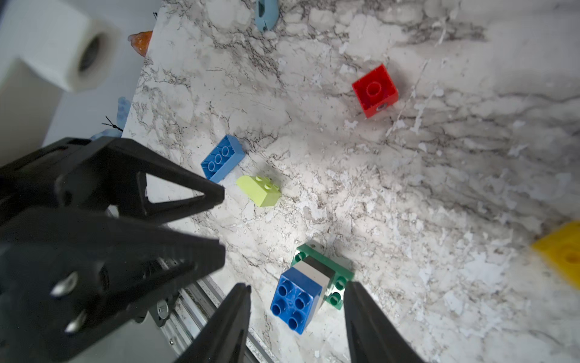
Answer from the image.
Find the depth of pixel [389, 133]. [inches] Answer: 8.0
Find the depth of the blue oblong brick at [222, 158]. [inches] Answer: 11.1
Find the depth of pixel [70, 277]. [inches] Answer: 2.6
Find the depth of pixel [251, 341]. [inches] Answer: 11.6
Find the depth of pixel [380, 188]. [inches] Answer: 8.1
Find the depth of pixel [238, 129]. [inches] Answer: 11.7
i need the depth for pixel [56, 292]
[inches] Answer: 2.5
What is the depth value of pixel [355, 99], in inches? Answer: 8.7
